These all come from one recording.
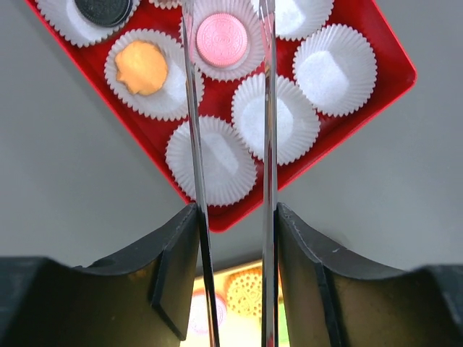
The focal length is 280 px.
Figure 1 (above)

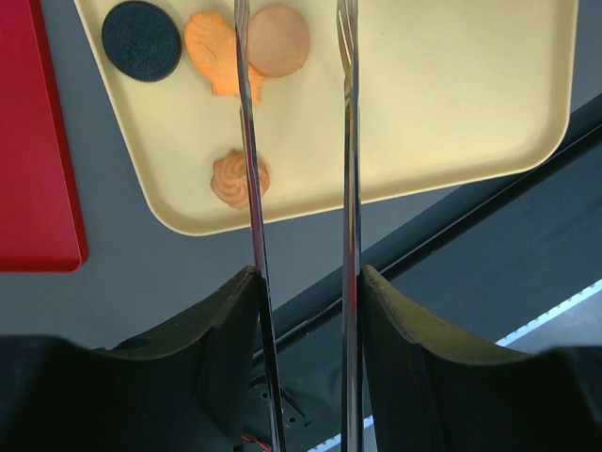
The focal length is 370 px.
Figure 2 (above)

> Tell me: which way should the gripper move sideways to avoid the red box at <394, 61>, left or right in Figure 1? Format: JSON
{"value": "left"}
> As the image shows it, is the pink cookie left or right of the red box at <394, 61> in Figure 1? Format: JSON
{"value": "left"}
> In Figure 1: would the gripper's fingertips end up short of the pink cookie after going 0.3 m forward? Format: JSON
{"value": false}
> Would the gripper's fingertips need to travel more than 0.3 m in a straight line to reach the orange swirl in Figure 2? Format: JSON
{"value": false}
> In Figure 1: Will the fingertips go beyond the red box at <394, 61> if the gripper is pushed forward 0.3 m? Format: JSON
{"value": true}
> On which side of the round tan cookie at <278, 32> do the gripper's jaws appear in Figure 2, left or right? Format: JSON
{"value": "right"}
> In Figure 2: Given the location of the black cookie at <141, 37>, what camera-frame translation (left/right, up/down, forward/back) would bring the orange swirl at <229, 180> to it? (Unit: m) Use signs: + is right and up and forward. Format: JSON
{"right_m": -0.047, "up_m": 0.085, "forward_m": -0.035}
